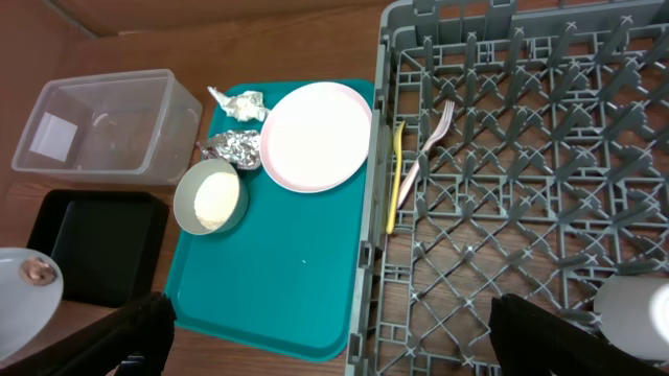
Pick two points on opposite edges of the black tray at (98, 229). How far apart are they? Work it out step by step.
Actual size ≈ 19.5 cm
Edges: (84, 301), (104, 191)
Apparent size = √((104 - 84)² + (301 - 191)²) = 112 px
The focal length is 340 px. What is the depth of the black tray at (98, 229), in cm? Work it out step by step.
Distance from the camera = focal length × actual size / apparent size = 340 × 19.5 / 112 = 59.2 cm
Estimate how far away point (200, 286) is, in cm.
52.2
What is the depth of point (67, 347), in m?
0.062
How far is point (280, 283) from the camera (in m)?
0.483
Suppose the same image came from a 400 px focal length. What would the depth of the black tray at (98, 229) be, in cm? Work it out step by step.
Distance from the camera = focal length × actual size / apparent size = 400 × 19.5 / 112 = 69.6 cm
